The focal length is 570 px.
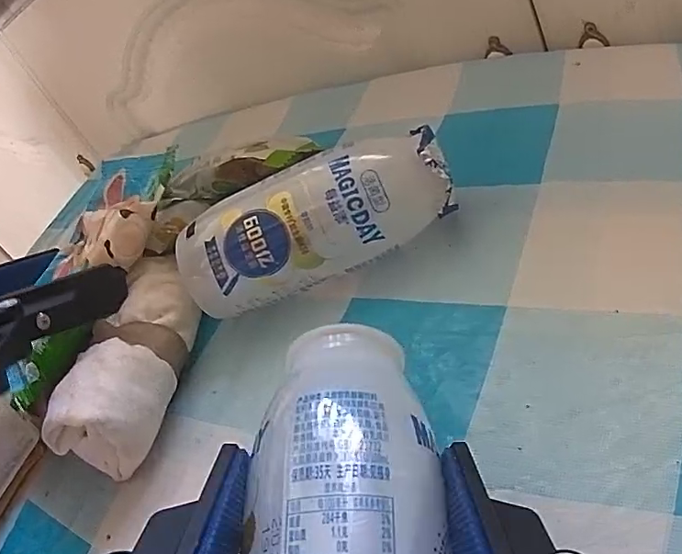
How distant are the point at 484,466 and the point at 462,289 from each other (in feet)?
0.204

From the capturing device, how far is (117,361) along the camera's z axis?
178 mm

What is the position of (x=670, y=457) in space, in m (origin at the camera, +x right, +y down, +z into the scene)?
(0.076, 0.040, 0.110)

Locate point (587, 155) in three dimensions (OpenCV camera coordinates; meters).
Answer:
(0.092, -0.047, 0.195)

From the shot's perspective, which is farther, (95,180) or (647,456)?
(95,180)

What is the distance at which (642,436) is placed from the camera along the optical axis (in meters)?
0.117

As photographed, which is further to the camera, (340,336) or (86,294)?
(86,294)

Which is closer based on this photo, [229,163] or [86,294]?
[86,294]

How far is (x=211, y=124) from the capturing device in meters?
0.384

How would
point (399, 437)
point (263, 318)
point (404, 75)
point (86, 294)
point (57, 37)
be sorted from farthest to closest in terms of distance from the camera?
point (57, 37) > point (404, 75) > point (263, 318) > point (86, 294) > point (399, 437)

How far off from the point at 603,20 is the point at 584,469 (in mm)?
226

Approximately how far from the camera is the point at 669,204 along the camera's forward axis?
16.1cm

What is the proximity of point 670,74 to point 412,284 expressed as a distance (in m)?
0.153

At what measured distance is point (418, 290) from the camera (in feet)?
0.605

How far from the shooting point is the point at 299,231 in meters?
0.179

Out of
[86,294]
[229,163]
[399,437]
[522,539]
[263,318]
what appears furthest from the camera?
[229,163]

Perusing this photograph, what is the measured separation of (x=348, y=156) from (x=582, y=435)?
4.34 inches

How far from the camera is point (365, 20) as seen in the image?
0.298 meters

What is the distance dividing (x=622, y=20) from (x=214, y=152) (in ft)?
0.826

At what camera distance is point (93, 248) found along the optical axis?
208mm

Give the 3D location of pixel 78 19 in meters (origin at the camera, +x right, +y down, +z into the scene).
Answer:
(-0.198, -0.198, 0.366)

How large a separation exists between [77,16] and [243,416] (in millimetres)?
349

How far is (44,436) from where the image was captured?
0.162 metres
